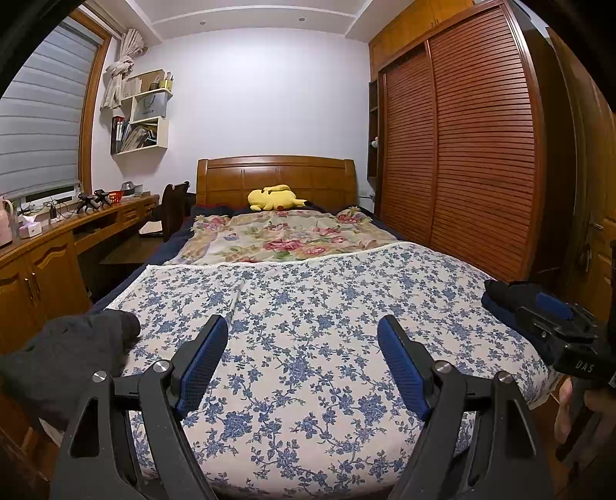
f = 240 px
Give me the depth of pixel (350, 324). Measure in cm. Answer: 58.4 cm.
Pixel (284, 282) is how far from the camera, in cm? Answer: 80.4 cm.
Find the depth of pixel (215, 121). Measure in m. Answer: 1.733 m.
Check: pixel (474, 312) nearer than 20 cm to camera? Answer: No.
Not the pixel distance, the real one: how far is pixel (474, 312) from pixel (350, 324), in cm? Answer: 39.9 cm.
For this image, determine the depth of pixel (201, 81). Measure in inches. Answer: 61.2 in.
